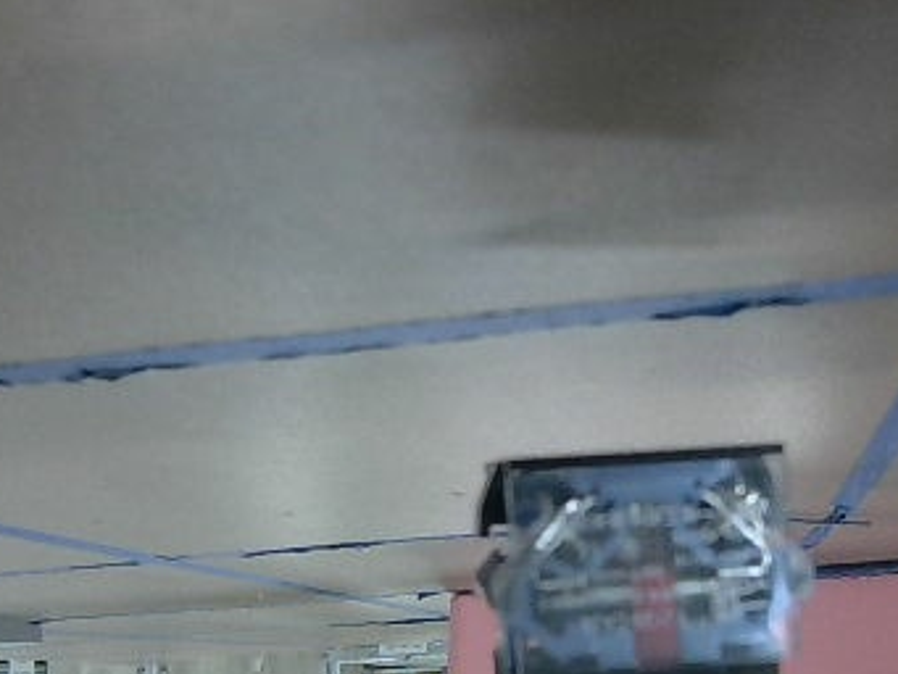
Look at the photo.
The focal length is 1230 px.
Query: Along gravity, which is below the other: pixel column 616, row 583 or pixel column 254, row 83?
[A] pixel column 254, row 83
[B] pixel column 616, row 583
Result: A
